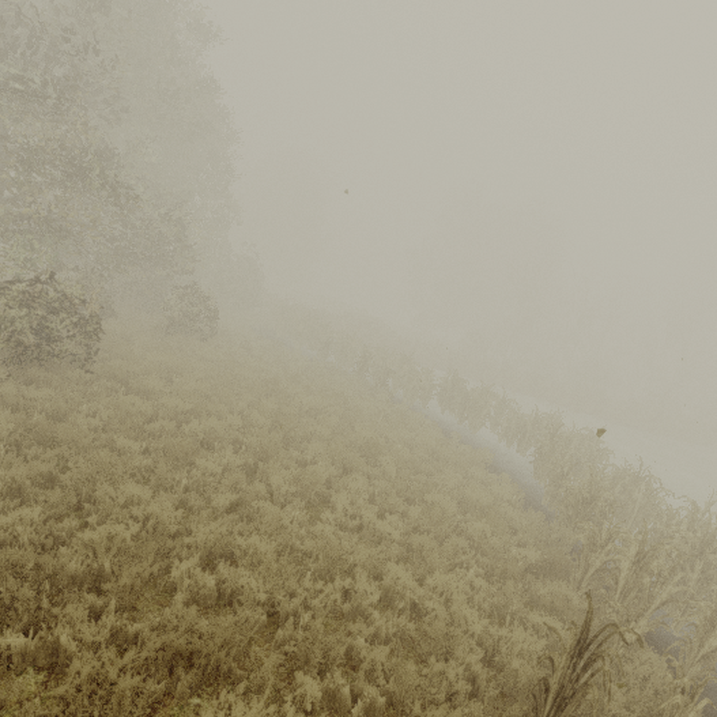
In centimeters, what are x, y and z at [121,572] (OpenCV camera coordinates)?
(-270, 244, 489)

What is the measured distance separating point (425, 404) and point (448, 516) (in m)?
10.2

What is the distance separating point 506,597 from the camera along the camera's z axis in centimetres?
663

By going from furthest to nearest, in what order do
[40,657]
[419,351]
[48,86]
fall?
[419,351] > [48,86] > [40,657]

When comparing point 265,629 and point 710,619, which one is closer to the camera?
point 265,629

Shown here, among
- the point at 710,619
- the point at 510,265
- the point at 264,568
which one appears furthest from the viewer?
the point at 510,265

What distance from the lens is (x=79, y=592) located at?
16.4ft

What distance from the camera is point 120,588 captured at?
4.55m

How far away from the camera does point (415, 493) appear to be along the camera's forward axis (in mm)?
9300

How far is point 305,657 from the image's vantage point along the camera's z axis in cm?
473

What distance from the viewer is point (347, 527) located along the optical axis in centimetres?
763

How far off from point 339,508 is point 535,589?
360cm

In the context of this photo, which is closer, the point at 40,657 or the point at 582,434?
the point at 40,657

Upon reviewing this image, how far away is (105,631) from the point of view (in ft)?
13.7

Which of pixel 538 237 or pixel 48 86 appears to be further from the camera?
pixel 538 237

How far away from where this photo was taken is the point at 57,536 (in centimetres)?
560

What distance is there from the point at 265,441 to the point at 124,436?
8.93 feet

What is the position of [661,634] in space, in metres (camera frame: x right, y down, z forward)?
(5.34, 4.87, 7.35)

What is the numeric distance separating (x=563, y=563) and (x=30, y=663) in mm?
8337

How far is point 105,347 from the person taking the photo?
42.5ft

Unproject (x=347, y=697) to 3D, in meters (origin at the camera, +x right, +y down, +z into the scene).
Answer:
(-0.11, 3.47, 4.29)
